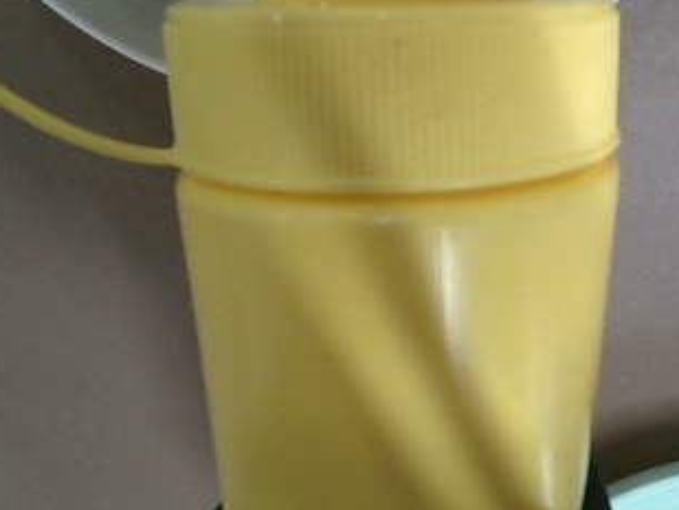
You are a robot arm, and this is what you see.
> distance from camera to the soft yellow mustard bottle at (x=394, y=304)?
Roughly 92 millimetres.
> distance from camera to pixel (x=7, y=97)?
Roughly 237 millimetres.
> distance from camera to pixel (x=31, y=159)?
Roughly 243 millimetres.
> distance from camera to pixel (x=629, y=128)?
Roughly 231 millimetres.
